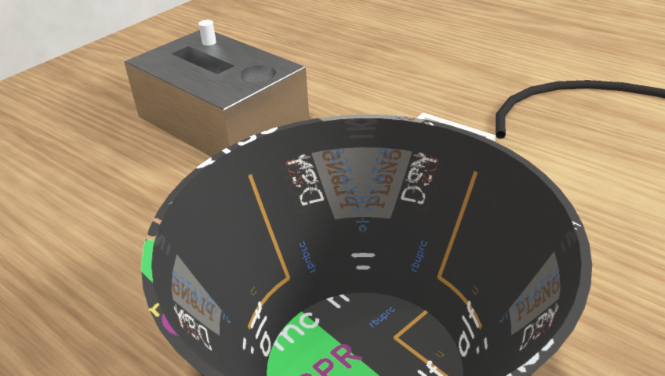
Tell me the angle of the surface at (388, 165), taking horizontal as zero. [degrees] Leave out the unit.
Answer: 70
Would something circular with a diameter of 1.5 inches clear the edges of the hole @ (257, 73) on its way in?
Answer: no
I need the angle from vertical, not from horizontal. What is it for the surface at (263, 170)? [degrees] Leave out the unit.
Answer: 20
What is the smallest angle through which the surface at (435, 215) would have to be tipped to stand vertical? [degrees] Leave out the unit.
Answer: 22
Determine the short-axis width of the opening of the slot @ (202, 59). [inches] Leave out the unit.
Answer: 0.6
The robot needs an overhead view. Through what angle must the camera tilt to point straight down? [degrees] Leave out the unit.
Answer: 52
